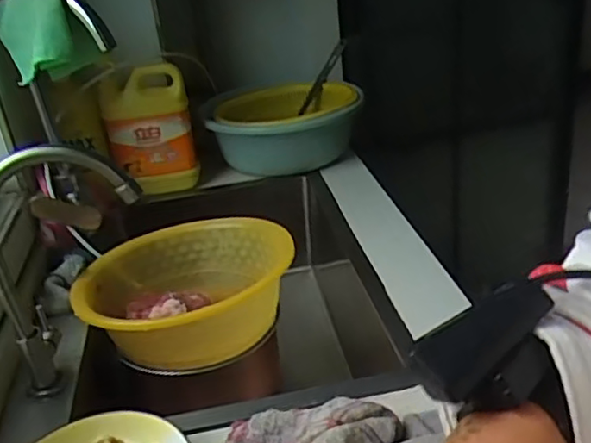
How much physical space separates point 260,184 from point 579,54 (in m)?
1.10

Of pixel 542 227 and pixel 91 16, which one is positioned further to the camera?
pixel 542 227

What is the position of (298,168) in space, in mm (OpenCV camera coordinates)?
(6, -93, 1107)

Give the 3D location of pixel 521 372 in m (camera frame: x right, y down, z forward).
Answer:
(0.102, 0.068, 0.284)

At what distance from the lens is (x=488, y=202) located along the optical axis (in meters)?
1.89

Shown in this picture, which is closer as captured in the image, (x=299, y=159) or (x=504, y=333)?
(x=504, y=333)

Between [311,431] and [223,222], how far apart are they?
0.45m

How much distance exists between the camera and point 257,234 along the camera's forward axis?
0.89 metres

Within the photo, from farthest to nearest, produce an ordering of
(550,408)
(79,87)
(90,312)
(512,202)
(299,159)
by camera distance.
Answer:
(512,202) > (299,159) > (79,87) > (90,312) > (550,408)

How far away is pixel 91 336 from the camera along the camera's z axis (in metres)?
0.76

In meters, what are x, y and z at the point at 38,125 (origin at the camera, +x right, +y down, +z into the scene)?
(-0.366, -0.137, 0.896)

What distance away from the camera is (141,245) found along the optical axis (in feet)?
2.98

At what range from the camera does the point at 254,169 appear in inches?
43.22

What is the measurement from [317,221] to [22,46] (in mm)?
541

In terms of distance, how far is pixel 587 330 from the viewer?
0.30 metres

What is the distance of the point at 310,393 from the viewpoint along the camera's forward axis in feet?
2.06

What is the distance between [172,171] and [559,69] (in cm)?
120.8

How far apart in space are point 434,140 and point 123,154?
0.97 metres

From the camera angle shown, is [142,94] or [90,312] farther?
[142,94]

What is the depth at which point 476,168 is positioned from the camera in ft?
5.98

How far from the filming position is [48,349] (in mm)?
687

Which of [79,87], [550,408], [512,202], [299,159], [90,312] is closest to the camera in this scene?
[550,408]

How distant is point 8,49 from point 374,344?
0.71 meters
